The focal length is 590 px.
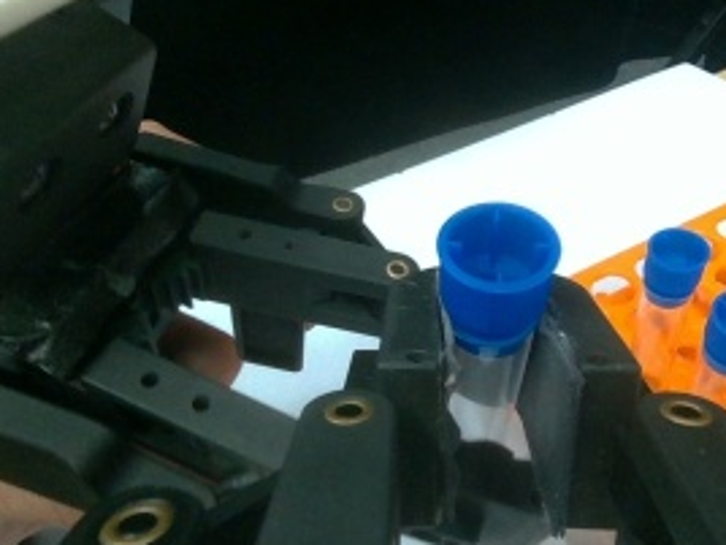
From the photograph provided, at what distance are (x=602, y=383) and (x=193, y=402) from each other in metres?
0.075

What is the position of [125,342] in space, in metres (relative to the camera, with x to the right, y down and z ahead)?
(-0.045, 0.014, 0.119)

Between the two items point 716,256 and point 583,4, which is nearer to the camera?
point 716,256

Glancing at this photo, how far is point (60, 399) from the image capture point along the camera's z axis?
113 mm

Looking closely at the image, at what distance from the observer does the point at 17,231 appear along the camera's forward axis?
113 millimetres

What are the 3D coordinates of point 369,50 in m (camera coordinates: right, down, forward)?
(0.014, -0.349, 0.938)

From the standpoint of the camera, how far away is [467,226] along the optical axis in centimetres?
6.9

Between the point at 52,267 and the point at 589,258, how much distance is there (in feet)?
0.881

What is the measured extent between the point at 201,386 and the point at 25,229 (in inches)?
1.70

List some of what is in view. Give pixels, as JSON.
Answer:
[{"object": "blue cap", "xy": [499, 277]}]

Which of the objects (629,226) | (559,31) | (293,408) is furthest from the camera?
(559,31)

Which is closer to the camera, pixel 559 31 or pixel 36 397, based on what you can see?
pixel 36 397

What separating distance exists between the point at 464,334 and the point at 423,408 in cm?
1.1

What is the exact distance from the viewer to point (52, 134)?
0.358 feet

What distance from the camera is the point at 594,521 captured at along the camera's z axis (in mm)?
78

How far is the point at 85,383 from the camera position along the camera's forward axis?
10.9 centimetres

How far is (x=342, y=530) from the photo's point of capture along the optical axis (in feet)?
0.158

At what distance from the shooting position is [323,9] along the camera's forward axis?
33.76 inches
